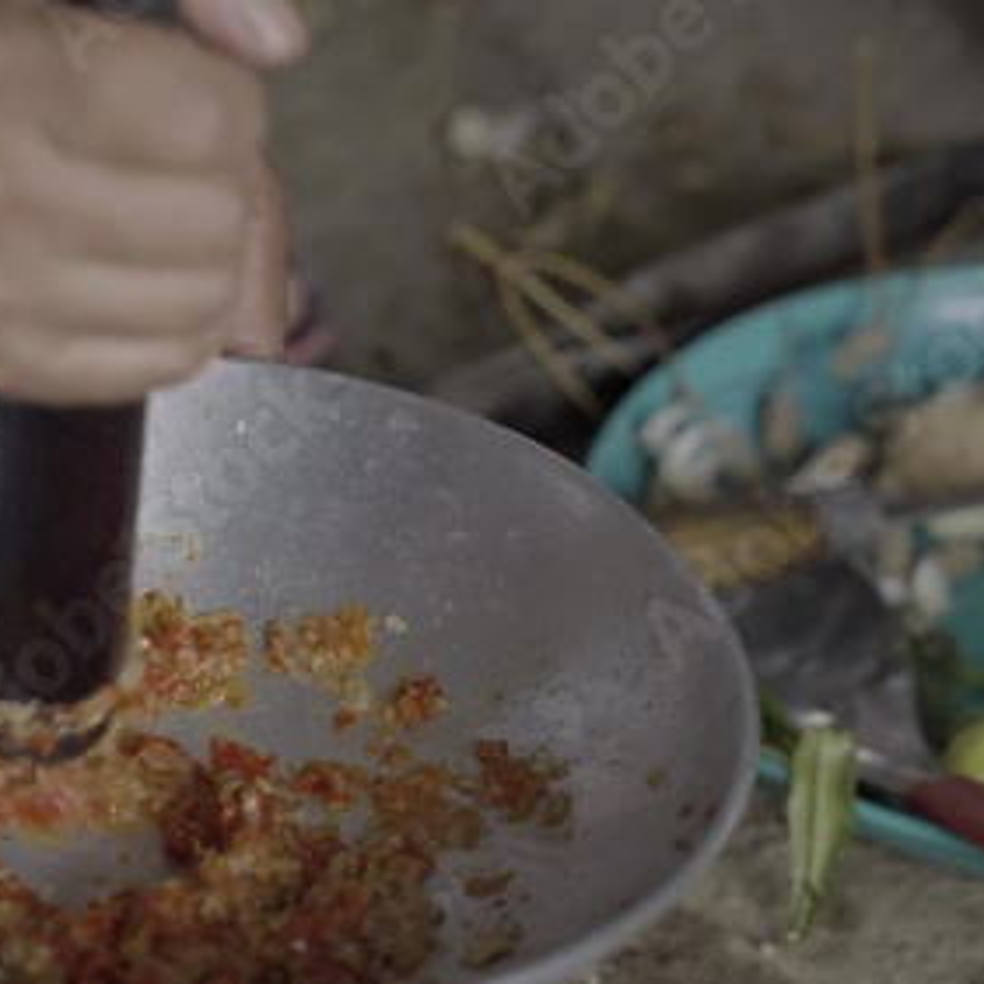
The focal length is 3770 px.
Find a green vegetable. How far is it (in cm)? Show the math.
Pixel: (817, 817)
Opposite edges: (796, 940), (831, 730)
Size in the image = √((831 − 796)² + (940 − 730)²) = 213 px
Real size ≈ 5.9 cm
Depth = focal length × real size / size in the image = 3770 × 5.9 / 213 = 104.4 cm
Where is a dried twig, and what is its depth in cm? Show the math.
Pixel: (870, 155)
Opposite edges: (866, 36), (873, 278)
Size in the image = √((873 − 866)² + (278 − 36)²) = 242 px
Real size ≈ 9.2 cm
Depth = focal length × real size / size in the image = 3770 × 9.2 / 242 = 143.3 cm
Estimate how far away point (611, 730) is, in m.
0.919
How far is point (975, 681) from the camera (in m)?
1.143
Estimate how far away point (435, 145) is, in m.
1.424
